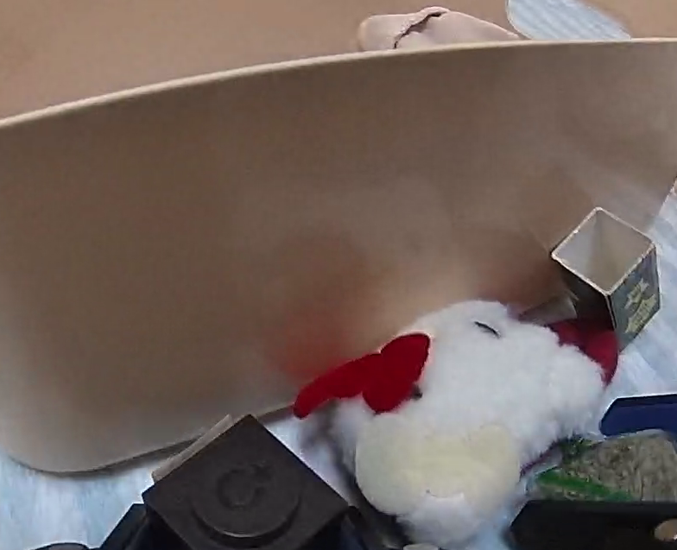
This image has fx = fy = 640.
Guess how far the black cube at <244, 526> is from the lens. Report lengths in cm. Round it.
about 11 cm
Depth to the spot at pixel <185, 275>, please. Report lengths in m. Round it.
about 0.12 m
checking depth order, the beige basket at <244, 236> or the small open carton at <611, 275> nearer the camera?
the beige basket
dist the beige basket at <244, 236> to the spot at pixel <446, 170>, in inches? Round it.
about 2 in
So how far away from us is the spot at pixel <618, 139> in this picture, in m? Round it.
about 0.17 m
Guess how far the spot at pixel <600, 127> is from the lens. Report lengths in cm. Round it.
about 16 cm
